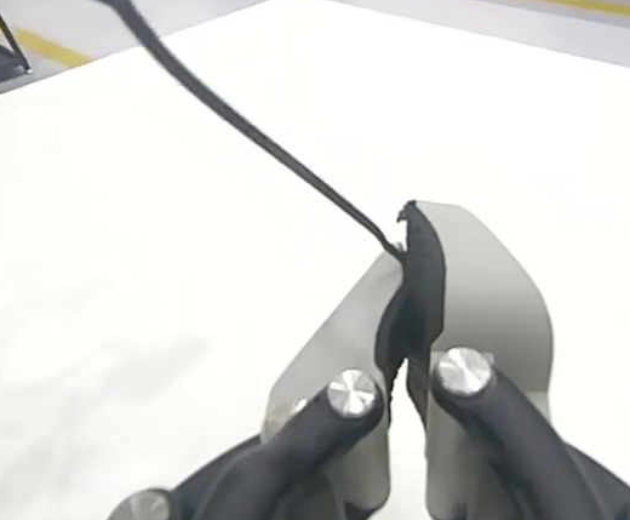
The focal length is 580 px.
<question>For this image, determine the depth of the surface at 35,270. I need it in cm. Format: JSON</question>
<answer>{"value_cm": 36.0}</answer>
<question>Find the real distance, not the image one, between the surface at 55,12 and the surface at 510,78. I need it in cm. Format: JSON</question>
<answer>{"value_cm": 261.6}</answer>
<question>Based on this photo, what's the distance between the surface at 508,409 and the surface at 73,126? I need it in cm. Format: JSON</question>
<answer>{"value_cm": 49.2}</answer>
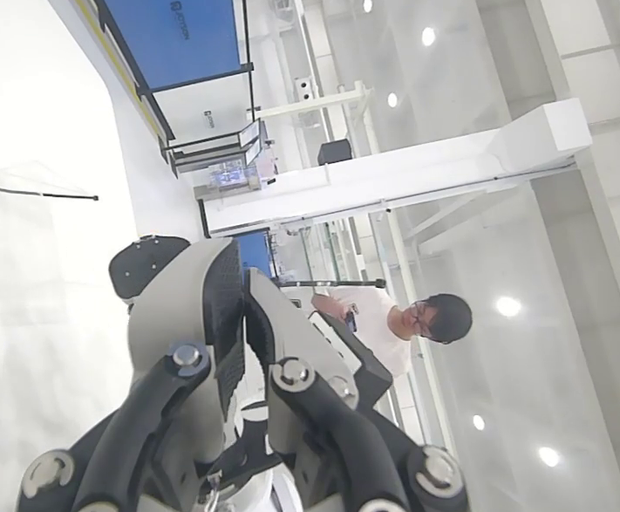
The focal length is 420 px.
<question>For this image, determine the depth of the surface at 362,175. I need it in cm. Format: JSON</question>
<answer>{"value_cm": 356.9}</answer>
<question>Find the real distance, not the image one, between the surface at 366,167 and the surface at 528,38. I need it in cm. Format: JSON</question>
<answer>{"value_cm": 142.3}</answer>
<question>Based on this photo, what's the distance between the surface at 362,175 and the surface at 473,224? I need it in cm. Format: JSON</question>
<answer>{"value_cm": 123.3}</answer>
